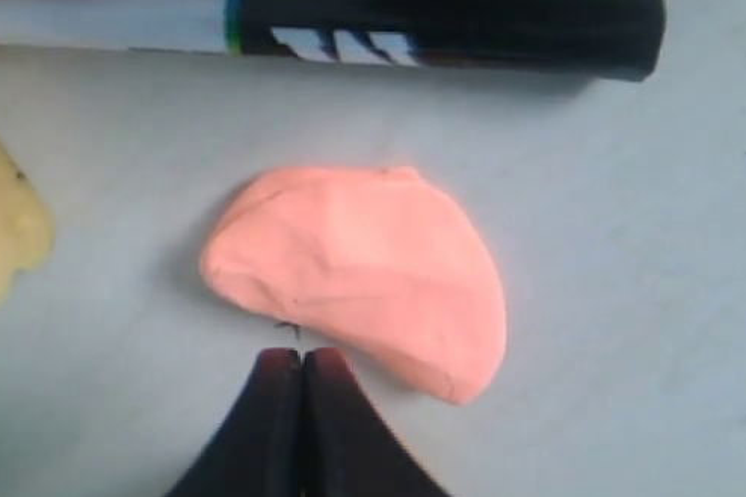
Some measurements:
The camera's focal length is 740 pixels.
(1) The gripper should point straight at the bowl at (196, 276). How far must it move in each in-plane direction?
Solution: This photo doesn't show any bowl.
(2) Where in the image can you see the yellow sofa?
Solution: I don't see the yellow sofa anywhere in the frame.
